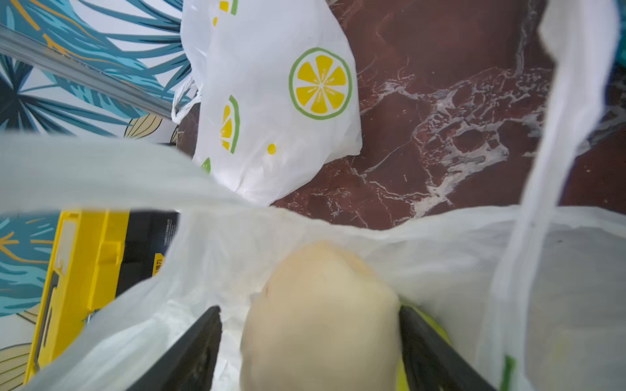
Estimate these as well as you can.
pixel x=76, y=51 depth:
45 cm
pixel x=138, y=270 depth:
34 cm
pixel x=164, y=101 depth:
60 cm
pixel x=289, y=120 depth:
24 cm
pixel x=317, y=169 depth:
25 cm
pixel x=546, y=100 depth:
19 cm
